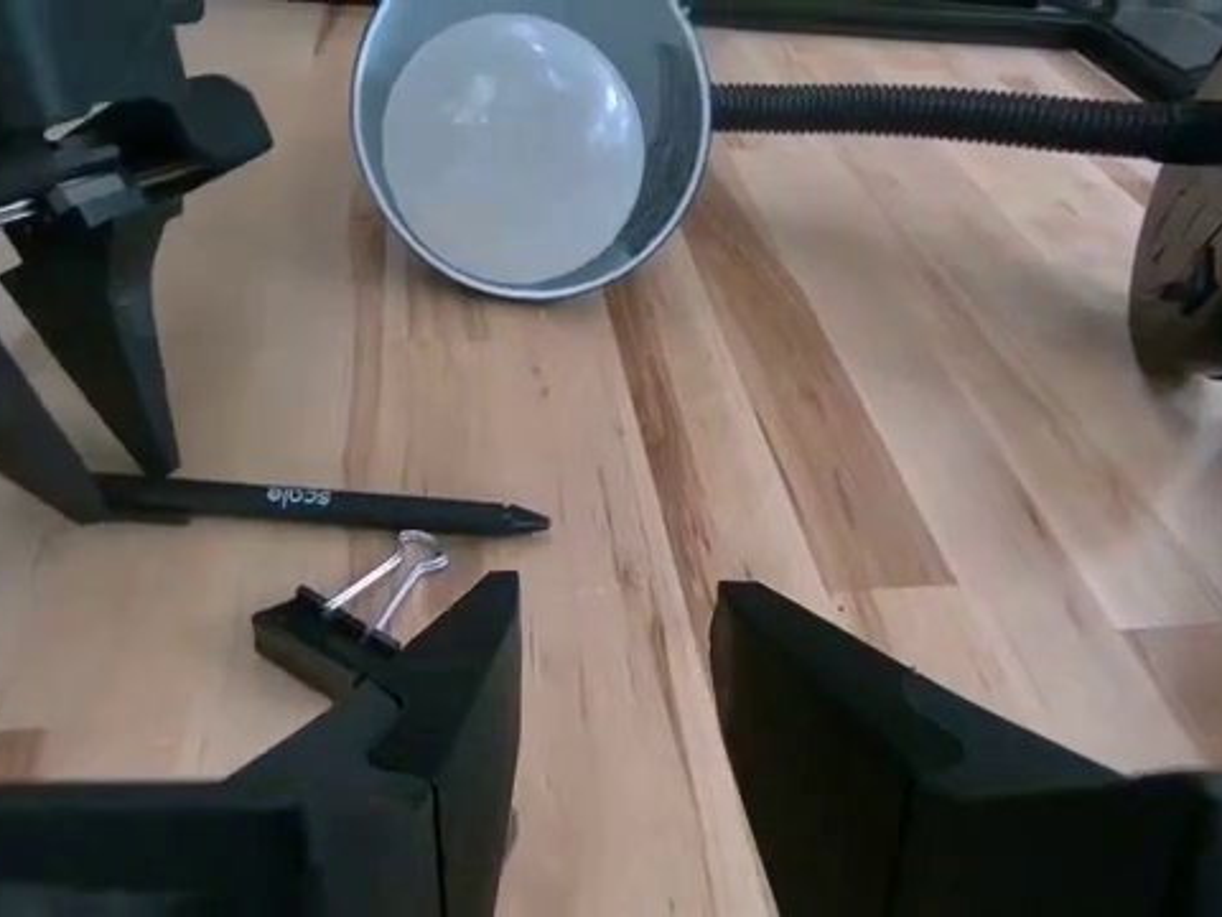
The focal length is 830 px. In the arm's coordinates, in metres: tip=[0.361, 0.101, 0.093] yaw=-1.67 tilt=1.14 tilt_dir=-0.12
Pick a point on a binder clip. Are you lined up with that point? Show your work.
Binder clip: pixel (314, 638)
Spot straight below the gripper: (569, 871)
Error right in the image ~ -0.064 m
Error up in the image ~ 0.050 m
Image right, in the arm's axes = (cos(yaw), sin(yaw)) = (cos(-1.67), sin(-1.67)) = (-0.099, -0.995)
Image up, in the arm's axes = (-sin(yaw), cos(yaw)) = (0.995, -0.099)
Move = error right * image right + error up * image up = -0.064 * (-0.099, -0.995) + 0.050 * (0.995, -0.099) = (0.056, 0.059) m
Target = tip + move = (0.361, 0.101) + (0.056, 0.059) = (0.417, 0.160) m
Length of the move = sqrt(0.056**2 + 0.059**2) = 0.081 m
Lined up (within 0.02 m)? 0.081 >= 0.02, so no
